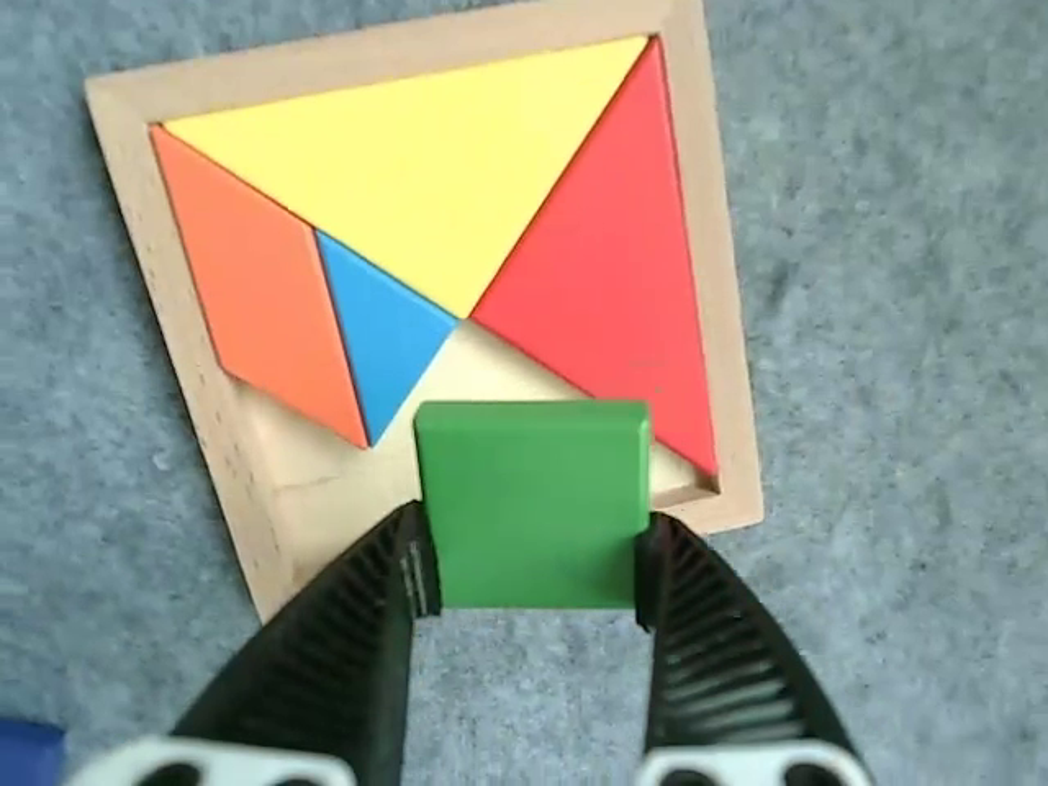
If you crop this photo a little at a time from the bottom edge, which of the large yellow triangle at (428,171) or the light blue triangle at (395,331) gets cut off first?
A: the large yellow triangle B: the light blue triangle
B
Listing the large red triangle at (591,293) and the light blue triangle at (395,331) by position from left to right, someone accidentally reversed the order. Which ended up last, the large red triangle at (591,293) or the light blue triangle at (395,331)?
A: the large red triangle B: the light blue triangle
B
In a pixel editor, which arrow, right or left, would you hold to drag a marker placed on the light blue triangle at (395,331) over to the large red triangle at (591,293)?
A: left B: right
B
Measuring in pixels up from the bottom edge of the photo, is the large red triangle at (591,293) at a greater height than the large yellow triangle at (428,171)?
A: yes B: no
B
